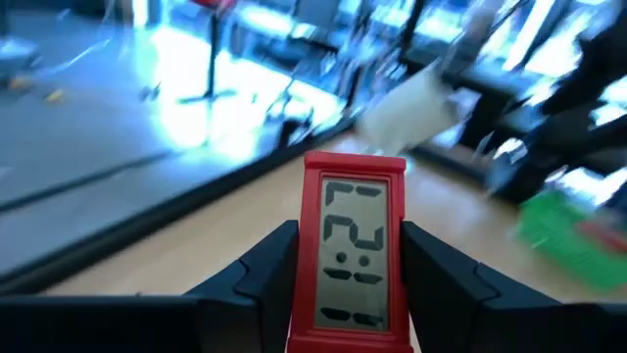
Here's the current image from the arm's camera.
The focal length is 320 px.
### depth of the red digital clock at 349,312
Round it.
9 cm.

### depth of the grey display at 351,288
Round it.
9 cm.

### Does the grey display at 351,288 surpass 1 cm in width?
Yes.

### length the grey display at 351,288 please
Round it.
4 cm.

